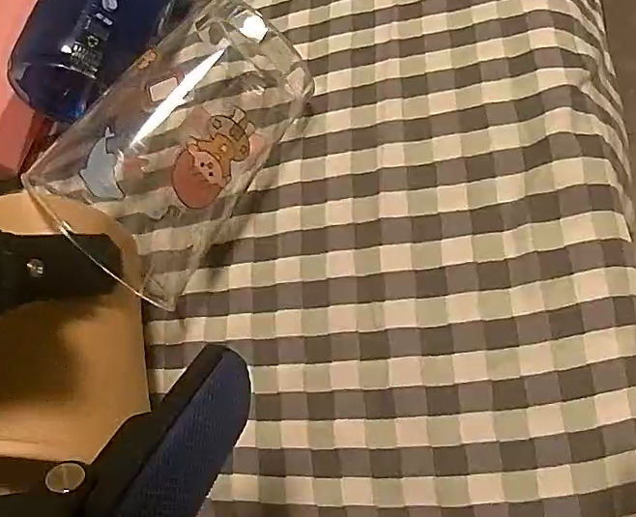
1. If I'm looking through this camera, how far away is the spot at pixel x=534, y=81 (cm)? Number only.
19.2
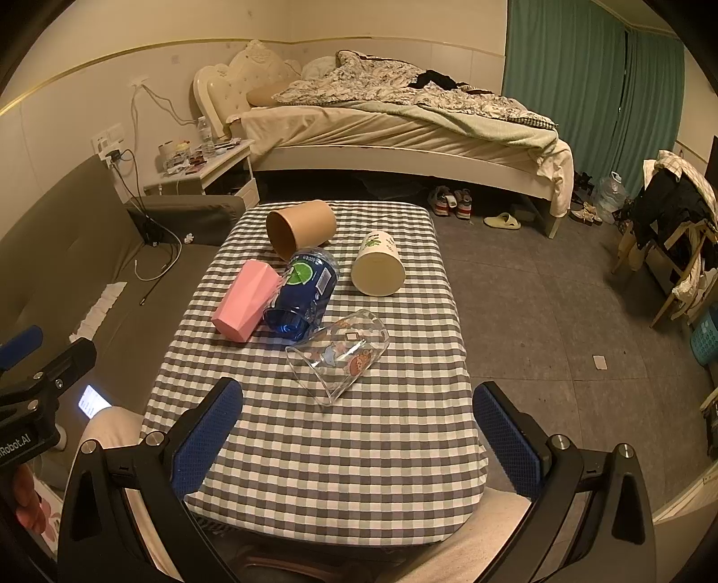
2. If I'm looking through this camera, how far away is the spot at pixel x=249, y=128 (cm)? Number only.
124.1
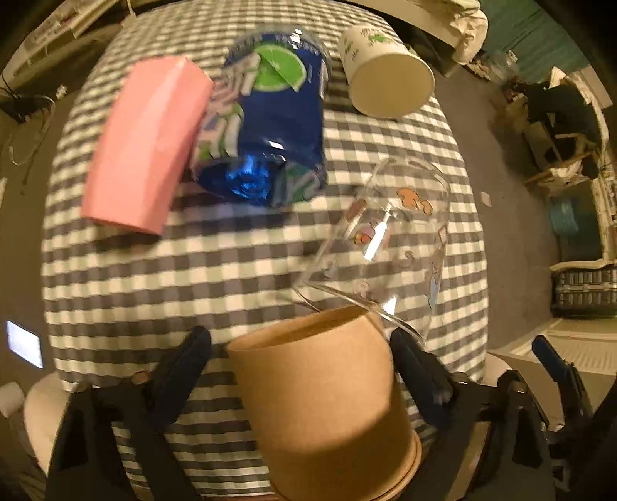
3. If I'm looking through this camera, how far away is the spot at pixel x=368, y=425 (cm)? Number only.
7.4
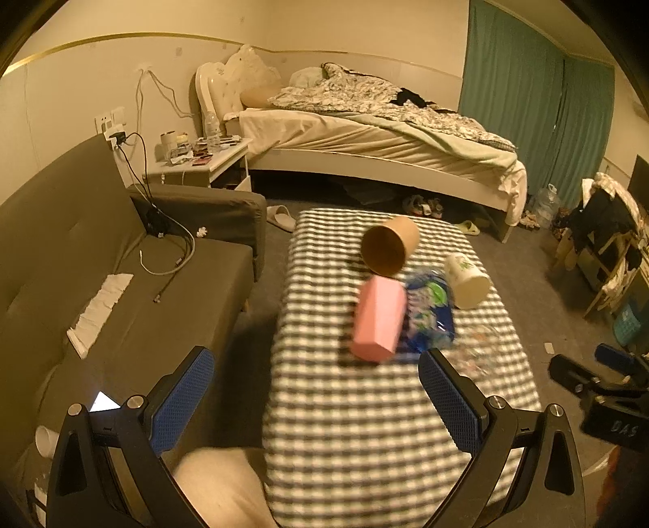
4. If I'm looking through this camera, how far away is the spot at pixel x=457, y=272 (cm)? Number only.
35.7
